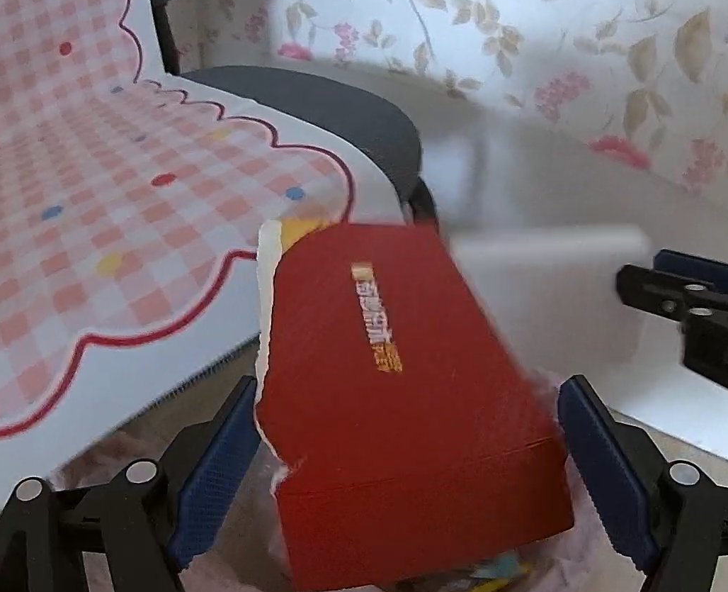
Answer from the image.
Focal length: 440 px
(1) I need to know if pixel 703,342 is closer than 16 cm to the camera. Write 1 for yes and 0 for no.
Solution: 1
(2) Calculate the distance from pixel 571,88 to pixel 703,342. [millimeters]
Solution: Approximately 428 mm.
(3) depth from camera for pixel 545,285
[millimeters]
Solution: The depth is 184 mm.
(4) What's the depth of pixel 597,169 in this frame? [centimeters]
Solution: The camera is 45.4 cm from pixel 597,169.
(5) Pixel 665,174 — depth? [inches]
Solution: Somewhere near 15.9 in.
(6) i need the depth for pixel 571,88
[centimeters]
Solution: That's 41.6 cm.
